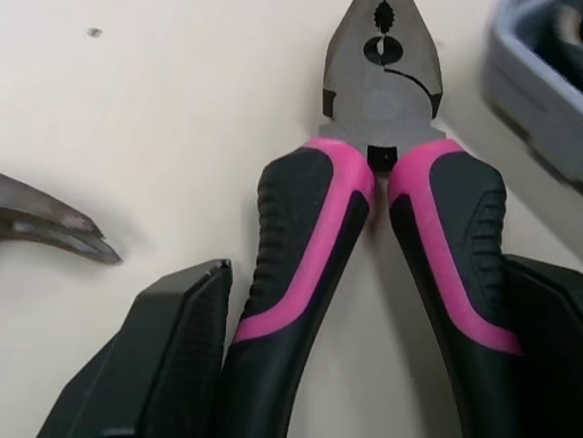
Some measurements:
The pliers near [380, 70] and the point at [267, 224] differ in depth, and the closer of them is the point at [267, 224].
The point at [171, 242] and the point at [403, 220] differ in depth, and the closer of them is the point at [403, 220].
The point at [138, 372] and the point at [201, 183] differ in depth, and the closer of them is the point at [138, 372].
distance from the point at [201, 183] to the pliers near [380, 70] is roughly 5.0 cm
